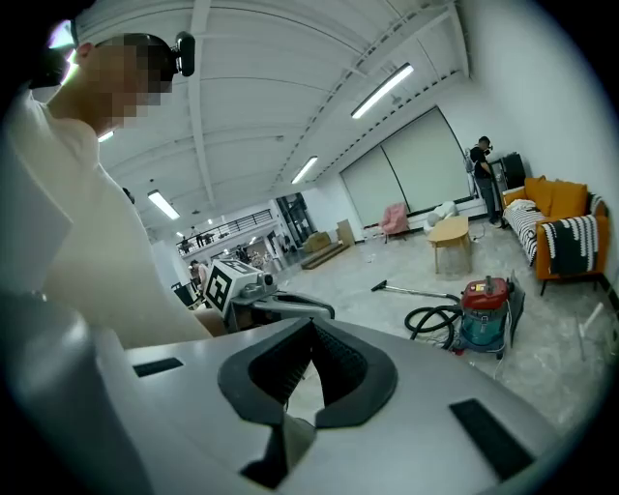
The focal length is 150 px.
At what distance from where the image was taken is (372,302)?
5.515ft

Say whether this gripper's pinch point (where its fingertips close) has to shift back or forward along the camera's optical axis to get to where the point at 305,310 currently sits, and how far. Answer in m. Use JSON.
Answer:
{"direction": "forward", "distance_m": 0.063}

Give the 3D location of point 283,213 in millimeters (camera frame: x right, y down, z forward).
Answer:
(-1135, -1490, 6179)

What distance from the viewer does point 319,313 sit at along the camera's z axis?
16.9 centimetres

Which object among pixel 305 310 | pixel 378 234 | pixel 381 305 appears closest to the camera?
pixel 305 310

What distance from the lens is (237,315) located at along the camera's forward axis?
175 mm

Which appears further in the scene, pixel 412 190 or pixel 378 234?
pixel 378 234

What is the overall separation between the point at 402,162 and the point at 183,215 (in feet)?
18.615

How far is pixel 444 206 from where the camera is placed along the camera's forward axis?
2.439 meters

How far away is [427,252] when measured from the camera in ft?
6.942

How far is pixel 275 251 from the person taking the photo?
5.900 m

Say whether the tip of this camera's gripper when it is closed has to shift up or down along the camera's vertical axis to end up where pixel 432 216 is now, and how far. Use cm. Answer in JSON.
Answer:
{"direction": "up", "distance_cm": 72.2}

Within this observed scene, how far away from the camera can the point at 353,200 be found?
4786 millimetres

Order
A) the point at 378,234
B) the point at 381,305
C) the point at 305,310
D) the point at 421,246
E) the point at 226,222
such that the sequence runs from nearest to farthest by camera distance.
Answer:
the point at 305,310, the point at 381,305, the point at 421,246, the point at 378,234, the point at 226,222

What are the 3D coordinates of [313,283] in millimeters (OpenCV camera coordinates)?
(82, 812, 3236)

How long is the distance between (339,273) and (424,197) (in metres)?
2.861

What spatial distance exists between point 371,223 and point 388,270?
2.728m

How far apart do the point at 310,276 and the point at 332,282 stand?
1.073m

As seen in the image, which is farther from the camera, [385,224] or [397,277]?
[385,224]

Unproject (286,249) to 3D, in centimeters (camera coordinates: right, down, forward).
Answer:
(-98.6, 9.6, 611.6)

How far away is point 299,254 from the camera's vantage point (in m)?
5.893

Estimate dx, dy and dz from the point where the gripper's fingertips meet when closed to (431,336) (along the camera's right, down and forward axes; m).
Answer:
(0.932, 0.627, 0.714)

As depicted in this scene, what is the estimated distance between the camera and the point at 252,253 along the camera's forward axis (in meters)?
5.448

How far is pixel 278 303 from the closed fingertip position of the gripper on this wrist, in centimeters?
9.4

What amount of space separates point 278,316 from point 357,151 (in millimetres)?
4790

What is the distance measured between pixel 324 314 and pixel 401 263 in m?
2.581

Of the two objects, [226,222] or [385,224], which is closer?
[385,224]
